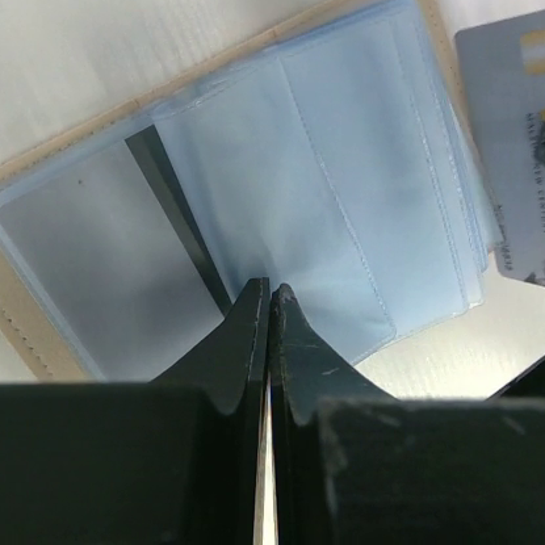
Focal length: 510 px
How far sideways must you move the gripper to be aligned with the card, in cm? Round it.
Answer: right by 7
How much more forward travel do the fingers need to be level with the card, in cm? Round it. Digits only.
Answer: 4
